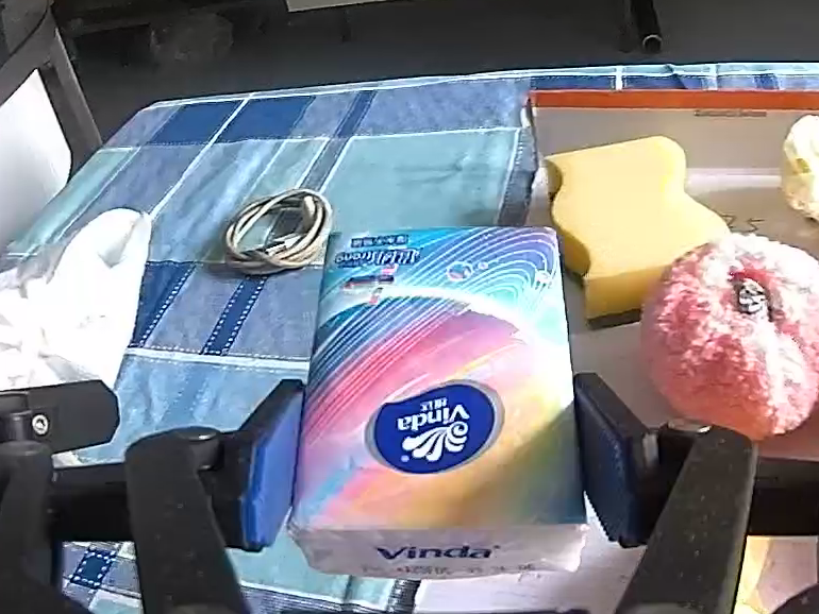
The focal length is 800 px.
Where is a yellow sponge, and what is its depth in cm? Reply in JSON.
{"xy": [627, 222], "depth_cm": 34.1}
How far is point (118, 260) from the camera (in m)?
0.213
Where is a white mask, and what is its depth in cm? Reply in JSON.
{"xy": [36, 312], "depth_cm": 18.8}
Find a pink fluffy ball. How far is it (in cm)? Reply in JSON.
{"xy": [738, 339], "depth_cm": 23.9}
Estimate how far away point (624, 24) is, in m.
1.460
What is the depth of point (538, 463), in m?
0.115
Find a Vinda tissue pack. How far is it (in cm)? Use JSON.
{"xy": [440, 397], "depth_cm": 12.3}
